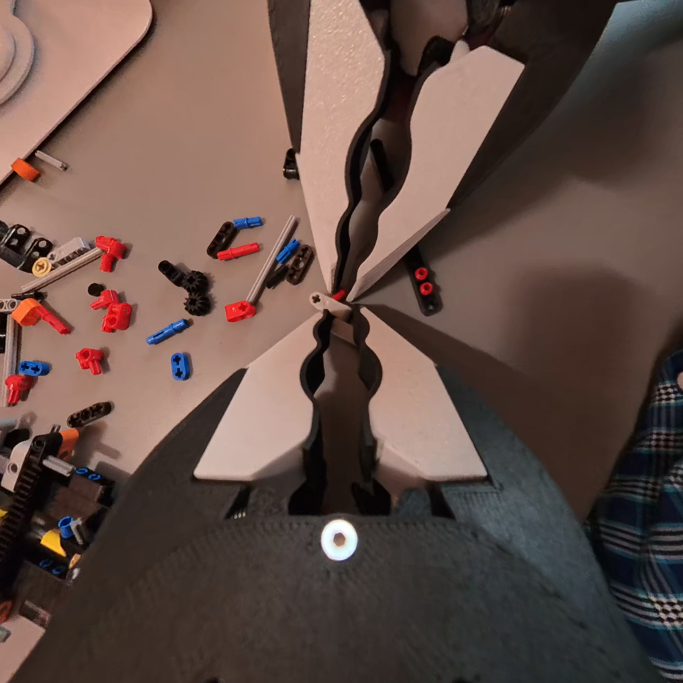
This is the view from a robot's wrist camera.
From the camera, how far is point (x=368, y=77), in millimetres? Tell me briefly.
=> The camera is separated from point (x=368, y=77) by 88 millimetres.
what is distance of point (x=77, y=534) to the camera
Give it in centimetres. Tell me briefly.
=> Looking through the camera, point (x=77, y=534) is about 12.6 centimetres away.
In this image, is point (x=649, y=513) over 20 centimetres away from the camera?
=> Nope.
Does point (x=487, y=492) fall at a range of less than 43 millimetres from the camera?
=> Nope.
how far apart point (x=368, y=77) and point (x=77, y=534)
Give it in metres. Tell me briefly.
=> Straight-line distance, point (x=368, y=77) to point (x=77, y=534): 0.211 metres.
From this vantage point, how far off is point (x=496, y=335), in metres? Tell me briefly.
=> The depth of point (x=496, y=335) is 0.144 metres.
